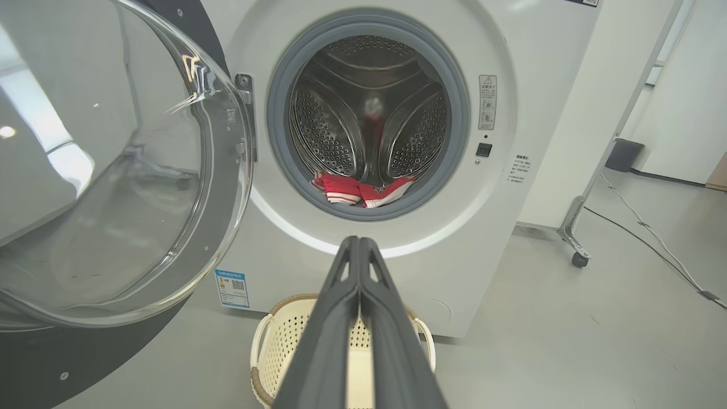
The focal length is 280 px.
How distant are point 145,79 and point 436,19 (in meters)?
0.355

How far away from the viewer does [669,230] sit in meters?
1.545

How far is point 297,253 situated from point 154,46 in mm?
387

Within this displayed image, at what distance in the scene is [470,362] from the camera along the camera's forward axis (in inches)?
24.79

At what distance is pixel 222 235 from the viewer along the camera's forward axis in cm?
31.5

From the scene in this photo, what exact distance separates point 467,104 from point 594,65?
809mm

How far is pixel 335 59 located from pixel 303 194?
375mm

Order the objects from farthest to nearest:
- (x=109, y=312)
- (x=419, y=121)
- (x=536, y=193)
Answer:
(x=536, y=193) → (x=419, y=121) → (x=109, y=312)

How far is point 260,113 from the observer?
1.494 ft

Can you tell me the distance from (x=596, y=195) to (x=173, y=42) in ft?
8.096

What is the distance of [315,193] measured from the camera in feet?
1.674

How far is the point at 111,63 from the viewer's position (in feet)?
0.733

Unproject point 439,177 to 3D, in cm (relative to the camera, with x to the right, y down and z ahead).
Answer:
(13.0, -7.0, 47.7)

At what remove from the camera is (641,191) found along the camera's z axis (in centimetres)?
223.9

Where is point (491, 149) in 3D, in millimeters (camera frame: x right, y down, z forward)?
(206, -113, 449)

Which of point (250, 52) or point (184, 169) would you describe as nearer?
point (184, 169)

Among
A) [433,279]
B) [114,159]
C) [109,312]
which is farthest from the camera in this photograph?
[433,279]

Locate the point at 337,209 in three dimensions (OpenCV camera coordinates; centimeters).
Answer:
(-4.9, -1.7, 51.8)

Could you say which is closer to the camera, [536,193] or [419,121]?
[419,121]

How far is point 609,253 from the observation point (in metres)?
1.211

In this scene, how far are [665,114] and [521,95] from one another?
3.420 meters

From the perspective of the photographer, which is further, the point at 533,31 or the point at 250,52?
the point at 250,52

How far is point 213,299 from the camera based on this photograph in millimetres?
699
